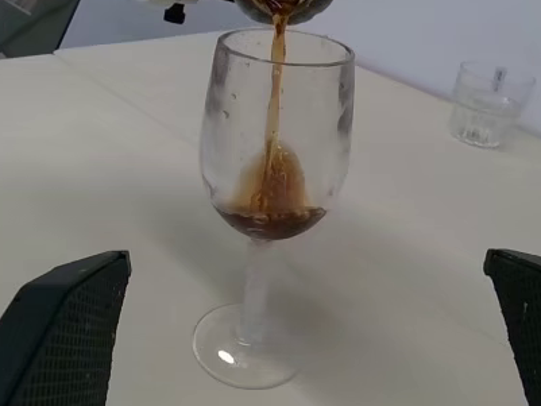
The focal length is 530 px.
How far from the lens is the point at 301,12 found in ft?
0.81

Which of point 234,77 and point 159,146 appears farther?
point 159,146

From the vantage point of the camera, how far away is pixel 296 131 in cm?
23.2

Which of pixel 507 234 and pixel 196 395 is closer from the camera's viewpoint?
pixel 196 395

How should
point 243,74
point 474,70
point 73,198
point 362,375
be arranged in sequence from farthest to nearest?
point 474,70 > point 73,198 > point 362,375 > point 243,74

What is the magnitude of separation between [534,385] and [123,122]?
21.01 inches

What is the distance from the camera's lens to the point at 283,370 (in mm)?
300

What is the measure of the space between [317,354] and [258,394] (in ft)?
0.16

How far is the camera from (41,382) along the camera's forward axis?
0.209 feet

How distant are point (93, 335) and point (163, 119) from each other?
20.68 inches

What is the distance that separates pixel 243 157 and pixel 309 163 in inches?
1.20

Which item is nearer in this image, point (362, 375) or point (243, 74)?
point (243, 74)

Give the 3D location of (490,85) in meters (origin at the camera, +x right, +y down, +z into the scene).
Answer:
(0.250, -0.134, 0.612)

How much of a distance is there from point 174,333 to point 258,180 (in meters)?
0.12

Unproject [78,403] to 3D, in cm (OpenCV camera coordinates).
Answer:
(-2.7, 2.9, 7.4)

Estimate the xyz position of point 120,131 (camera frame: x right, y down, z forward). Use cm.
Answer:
(-15.5, -7.4, 54.6)

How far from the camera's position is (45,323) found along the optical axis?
68 mm

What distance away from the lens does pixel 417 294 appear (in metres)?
0.37

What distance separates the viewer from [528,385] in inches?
3.50

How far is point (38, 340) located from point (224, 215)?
19.4cm

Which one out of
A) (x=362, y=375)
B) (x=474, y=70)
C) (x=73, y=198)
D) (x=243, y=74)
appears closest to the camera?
(x=243, y=74)

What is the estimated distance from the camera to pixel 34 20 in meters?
0.95

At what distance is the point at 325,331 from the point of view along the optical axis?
332 millimetres
